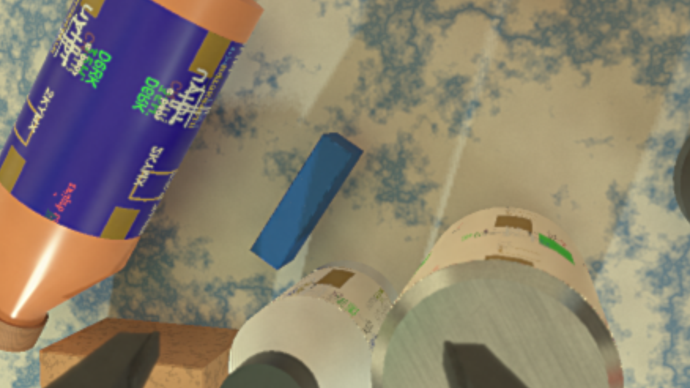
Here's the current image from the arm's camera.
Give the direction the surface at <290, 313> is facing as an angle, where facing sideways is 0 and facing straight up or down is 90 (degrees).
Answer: around 27 degrees
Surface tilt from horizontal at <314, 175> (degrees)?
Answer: around 0 degrees
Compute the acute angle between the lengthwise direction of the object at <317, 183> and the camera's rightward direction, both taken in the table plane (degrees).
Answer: around 57 degrees
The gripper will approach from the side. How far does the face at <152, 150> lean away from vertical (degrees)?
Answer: around 29 degrees
